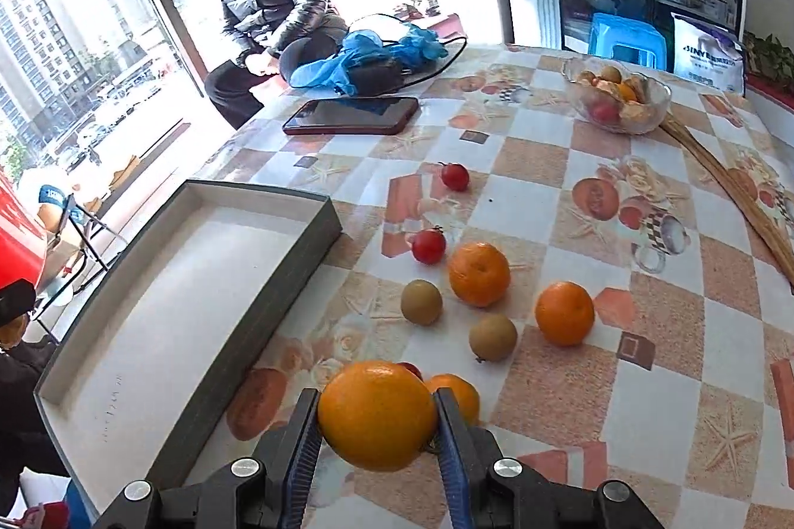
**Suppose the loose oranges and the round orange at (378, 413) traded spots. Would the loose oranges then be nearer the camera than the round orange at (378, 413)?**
yes

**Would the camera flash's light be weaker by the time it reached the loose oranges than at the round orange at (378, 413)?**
yes

